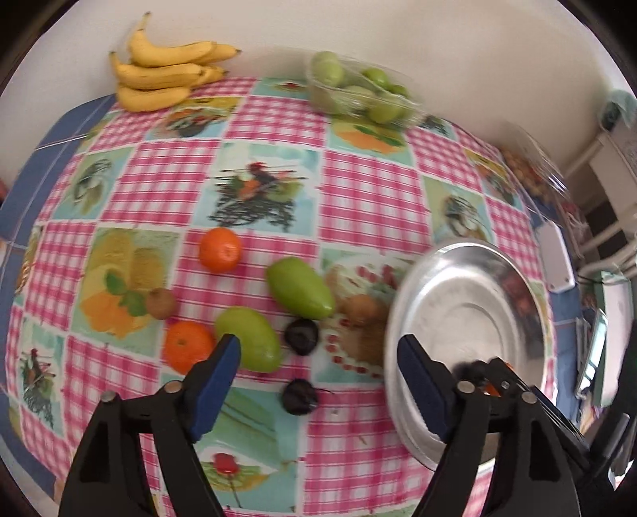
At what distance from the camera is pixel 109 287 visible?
0.168 m

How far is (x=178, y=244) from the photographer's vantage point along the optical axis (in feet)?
0.640

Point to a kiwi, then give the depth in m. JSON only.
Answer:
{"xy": [160, 303], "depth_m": 0.155}

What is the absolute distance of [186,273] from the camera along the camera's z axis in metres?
0.188

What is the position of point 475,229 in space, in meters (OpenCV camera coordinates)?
(0.203, -0.057, 0.264)

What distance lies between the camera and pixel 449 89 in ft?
1.008

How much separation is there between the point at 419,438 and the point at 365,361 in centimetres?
8.5

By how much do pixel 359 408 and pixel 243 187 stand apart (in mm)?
229

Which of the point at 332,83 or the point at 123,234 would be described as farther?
the point at 332,83

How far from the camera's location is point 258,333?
153mm

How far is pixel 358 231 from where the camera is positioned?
23.0 cm

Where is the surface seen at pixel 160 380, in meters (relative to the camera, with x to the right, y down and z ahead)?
(-0.126, 0.086, 0.153)

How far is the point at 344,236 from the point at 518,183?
396mm

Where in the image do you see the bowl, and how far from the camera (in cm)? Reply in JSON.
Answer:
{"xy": [470, 302], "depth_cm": 22.4}

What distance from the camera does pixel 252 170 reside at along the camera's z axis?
236 millimetres

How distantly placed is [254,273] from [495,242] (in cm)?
30.1

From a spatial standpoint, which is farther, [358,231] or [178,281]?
[358,231]

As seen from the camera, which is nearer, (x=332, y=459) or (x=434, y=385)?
(x=434, y=385)

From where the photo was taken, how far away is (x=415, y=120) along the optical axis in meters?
0.282
